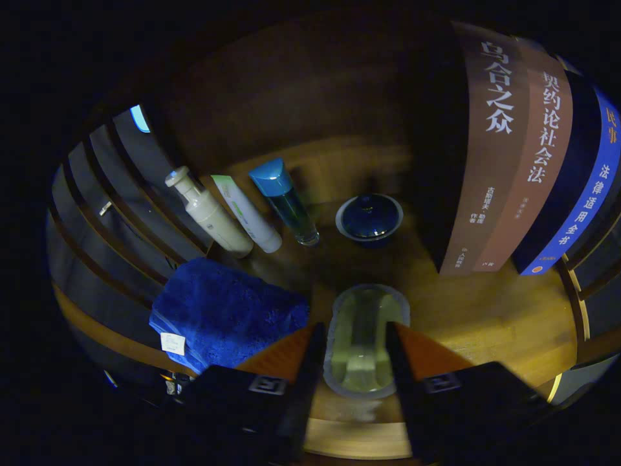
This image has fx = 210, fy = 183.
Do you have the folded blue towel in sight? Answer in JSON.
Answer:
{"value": true}
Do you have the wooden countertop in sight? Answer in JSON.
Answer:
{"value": true}
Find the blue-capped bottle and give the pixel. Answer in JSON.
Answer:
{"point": [286, 204]}
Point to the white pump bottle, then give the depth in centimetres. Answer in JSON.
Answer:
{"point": [209, 217], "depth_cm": 25.7}
